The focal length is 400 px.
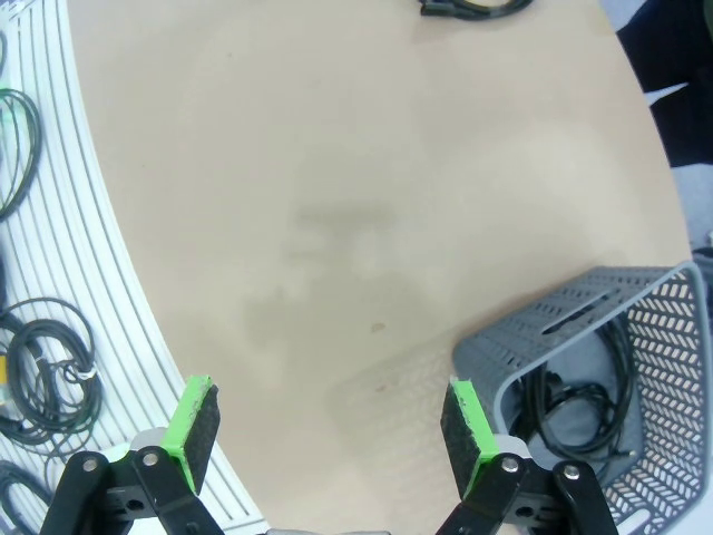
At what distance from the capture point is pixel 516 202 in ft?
1.197

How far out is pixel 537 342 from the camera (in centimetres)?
27.7

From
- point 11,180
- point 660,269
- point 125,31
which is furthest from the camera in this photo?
point 11,180

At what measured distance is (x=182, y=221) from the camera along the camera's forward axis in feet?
1.124

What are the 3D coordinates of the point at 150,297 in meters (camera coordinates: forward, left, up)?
(0.346, 0.192, -0.019)

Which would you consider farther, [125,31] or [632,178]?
[632,178]

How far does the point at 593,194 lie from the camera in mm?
371

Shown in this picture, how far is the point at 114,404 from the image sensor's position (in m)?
0.494

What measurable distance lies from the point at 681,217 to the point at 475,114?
11.92 inches

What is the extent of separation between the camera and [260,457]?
36.7 centimetres

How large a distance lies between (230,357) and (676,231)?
526 mm

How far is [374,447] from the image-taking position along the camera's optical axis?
0.375 metres

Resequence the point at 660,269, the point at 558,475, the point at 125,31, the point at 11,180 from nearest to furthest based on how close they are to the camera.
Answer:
the point at 558,475
the point at 660,269
the point at 125,31
the point at 11,180

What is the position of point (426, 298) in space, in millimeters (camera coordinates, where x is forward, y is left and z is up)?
(366, -63, -19)

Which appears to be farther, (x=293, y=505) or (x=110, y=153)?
(x=293, y=505)

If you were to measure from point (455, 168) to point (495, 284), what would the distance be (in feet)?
0.378

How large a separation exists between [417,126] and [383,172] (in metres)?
0.054

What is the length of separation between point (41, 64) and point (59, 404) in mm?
537

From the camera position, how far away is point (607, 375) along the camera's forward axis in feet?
1.266

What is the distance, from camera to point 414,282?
1.193 ft

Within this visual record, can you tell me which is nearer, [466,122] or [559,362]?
[466,122]

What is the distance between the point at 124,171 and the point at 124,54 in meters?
0.128

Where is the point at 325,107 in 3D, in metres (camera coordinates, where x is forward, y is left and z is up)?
(0.344, 0.028, 0.153)
